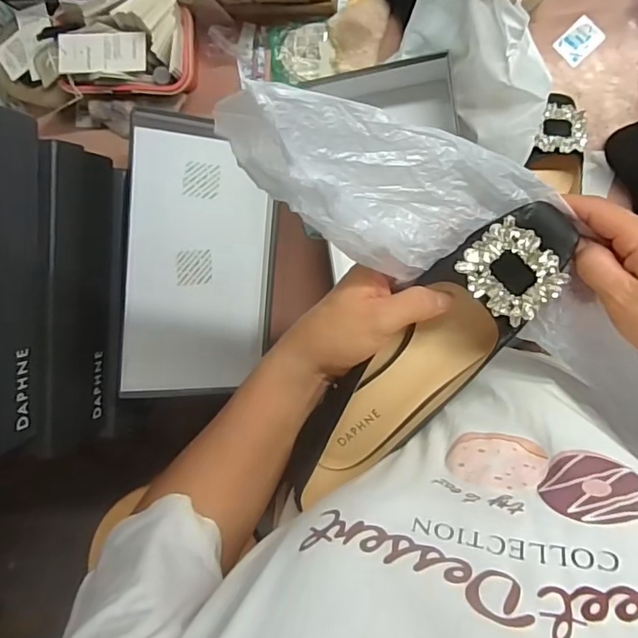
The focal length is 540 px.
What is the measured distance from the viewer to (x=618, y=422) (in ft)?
1.379

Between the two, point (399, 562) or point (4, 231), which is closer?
point (399, 562)

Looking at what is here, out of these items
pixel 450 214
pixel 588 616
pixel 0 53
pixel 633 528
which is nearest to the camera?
pixel 588 616

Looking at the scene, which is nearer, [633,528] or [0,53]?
[633,528]

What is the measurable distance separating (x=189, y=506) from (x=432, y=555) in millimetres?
183

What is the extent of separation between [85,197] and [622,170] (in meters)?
0.563

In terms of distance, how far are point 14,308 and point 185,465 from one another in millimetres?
228

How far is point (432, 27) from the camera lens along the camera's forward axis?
537mm

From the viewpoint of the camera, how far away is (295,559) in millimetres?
271

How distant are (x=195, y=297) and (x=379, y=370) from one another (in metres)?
0.310

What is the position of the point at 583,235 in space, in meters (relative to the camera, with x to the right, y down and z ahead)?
(0.171, -0.054, 0.333)

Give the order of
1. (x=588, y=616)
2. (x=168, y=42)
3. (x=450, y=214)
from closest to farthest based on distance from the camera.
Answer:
(x=588, y=616) → (x=450, y=214) → (x=168, y=42)

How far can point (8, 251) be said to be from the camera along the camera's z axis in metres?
0.473

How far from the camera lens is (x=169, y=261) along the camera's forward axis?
0.609 m

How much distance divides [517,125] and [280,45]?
0.955 ft

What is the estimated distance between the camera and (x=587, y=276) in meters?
0.326

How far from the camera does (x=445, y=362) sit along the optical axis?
0.394m

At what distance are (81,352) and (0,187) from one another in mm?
181

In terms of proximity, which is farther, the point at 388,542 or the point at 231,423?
the point at 231,423

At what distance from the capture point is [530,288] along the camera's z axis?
1.087 ft

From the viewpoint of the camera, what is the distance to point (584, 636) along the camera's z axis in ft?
0.708

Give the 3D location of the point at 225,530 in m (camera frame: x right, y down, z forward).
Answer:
(-0.063, 0.145, 0.388)

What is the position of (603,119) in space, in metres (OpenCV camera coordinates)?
(0.313, -0.220, 0.559)
